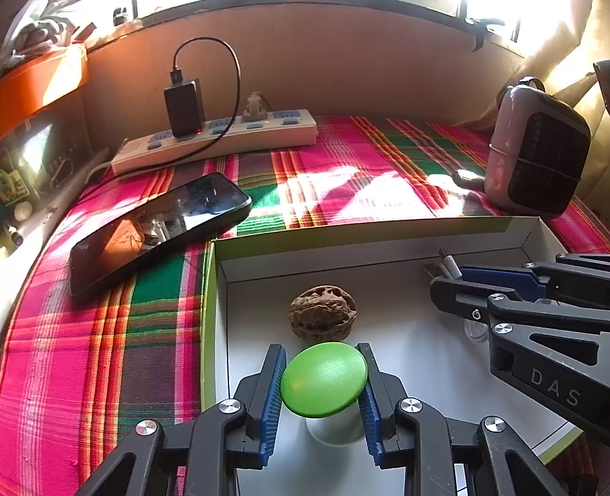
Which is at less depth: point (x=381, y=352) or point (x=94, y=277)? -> Point (x=381, y=352)
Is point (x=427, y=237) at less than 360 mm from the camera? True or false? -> True
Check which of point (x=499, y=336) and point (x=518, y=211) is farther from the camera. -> Point (x=518, y=211)
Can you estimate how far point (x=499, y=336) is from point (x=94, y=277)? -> About 233 mm
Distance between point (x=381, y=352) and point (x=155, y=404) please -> About 121 mm
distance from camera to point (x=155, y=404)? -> About 112 mm
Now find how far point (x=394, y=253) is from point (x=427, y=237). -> About 24 mm
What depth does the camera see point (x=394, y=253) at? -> About 170 mm
